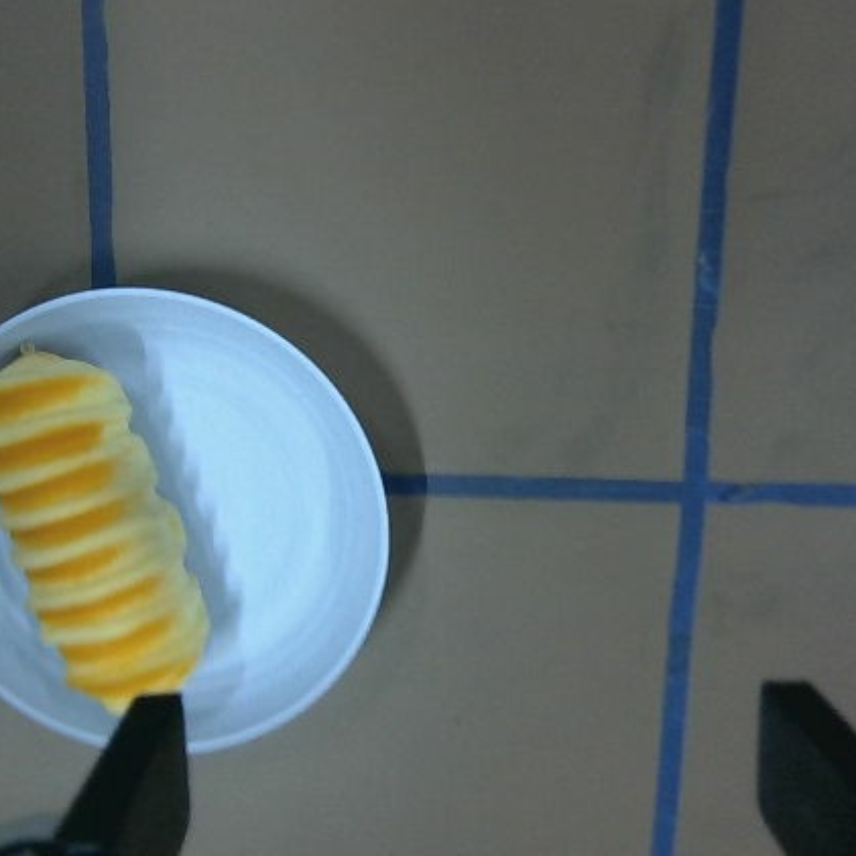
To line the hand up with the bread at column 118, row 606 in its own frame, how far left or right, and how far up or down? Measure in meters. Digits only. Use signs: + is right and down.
[-0.123, 0.061]
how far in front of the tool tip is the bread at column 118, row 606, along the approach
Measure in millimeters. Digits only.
209
